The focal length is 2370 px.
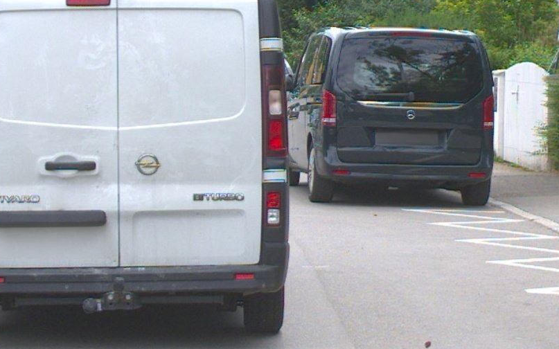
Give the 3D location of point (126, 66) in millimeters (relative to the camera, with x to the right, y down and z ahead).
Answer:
(-784, -550, 12175)

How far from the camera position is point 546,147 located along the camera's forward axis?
33.9 meters

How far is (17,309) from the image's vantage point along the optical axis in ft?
41.8

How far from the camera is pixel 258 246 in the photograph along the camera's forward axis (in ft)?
40.2

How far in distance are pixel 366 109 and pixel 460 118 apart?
997 millimetres

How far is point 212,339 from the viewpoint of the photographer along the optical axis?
1307 cm

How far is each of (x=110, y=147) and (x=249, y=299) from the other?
104 centimetres

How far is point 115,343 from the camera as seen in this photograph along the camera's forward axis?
1280cm

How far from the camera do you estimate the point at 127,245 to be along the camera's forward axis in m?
12.2

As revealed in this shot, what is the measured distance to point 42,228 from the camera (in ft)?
39.7

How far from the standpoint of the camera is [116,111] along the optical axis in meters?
12.2

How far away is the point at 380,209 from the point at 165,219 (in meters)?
11.7

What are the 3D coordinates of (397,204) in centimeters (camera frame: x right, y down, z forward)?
(122, 31, 2446)

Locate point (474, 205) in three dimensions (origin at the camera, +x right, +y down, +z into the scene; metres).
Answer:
(2.03, 0.32, 24.77)

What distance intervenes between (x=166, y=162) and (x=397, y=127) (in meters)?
12.1

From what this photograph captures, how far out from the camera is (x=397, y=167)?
2419 centimetres

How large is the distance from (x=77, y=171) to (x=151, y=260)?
60 centimetres

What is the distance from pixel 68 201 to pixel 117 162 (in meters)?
0.32
